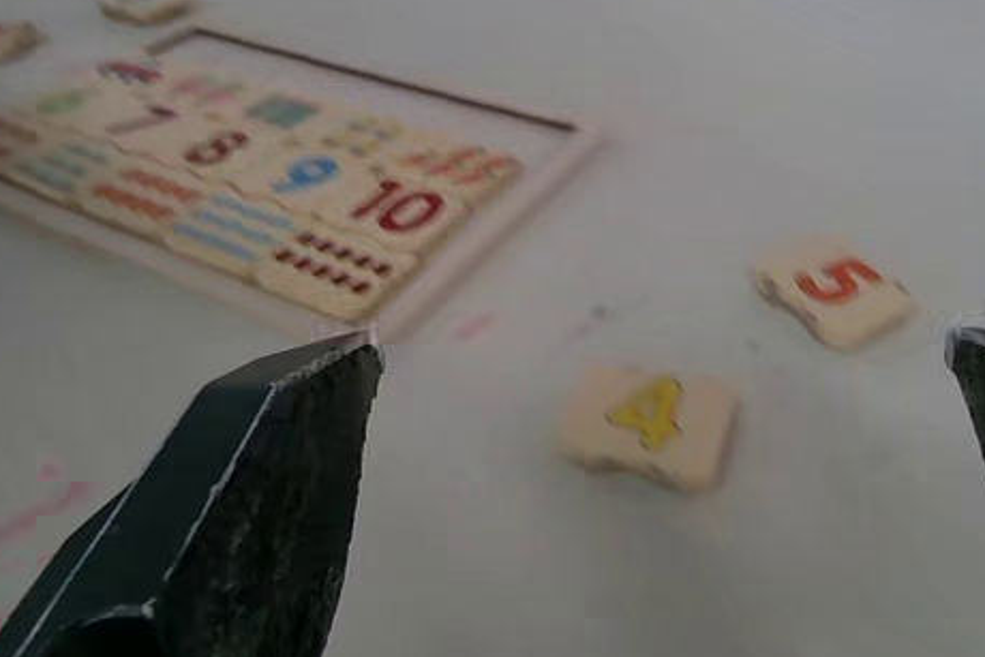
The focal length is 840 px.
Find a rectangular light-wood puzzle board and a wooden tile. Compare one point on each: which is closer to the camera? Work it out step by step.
Rectangular light-wood puzzle board: pixel (320, 193), depth ≈ 24.7 cm
Wooden tile: pixel (658, 426), depth ≈ 17.7 cm
Comparison: 17.7 < 24.7
Answer: wooden tile
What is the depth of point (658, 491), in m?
0.170
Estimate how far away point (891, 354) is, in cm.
19.8
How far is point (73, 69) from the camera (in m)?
0.325
